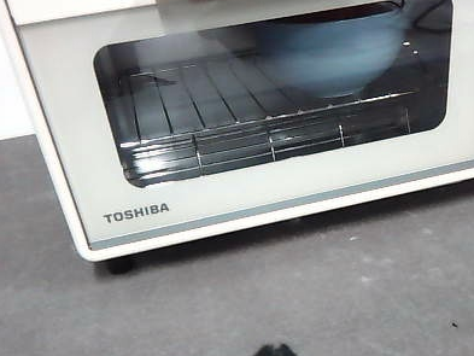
The distance from the camera to the blue bowl is 346 millimetres.
To grasp the blue bowl, the gripper must open about 46 millimetres.
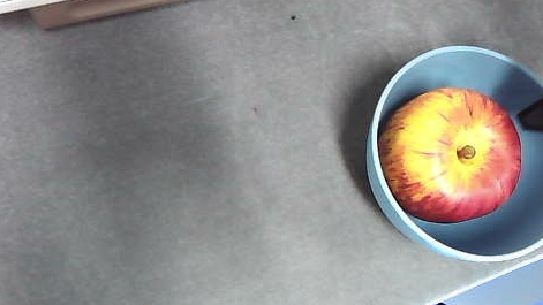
The distance from the camera to the apple is 270 millimetres.
To grasp the apple, the gripper must open about 74 millimetres.
